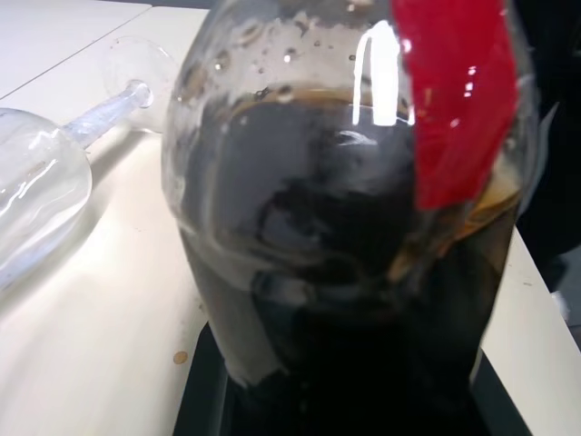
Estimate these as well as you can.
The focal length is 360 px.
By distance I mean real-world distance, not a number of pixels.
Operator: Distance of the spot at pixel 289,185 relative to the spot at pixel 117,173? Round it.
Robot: 6 in.
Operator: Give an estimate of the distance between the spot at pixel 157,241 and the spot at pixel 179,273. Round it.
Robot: 1 in.
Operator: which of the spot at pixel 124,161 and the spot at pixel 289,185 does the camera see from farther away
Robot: The spot at pixel 124,161.
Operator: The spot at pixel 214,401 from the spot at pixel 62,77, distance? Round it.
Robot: 15 in.
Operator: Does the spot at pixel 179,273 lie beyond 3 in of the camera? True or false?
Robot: True.
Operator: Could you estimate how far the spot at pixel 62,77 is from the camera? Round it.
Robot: 13 in.
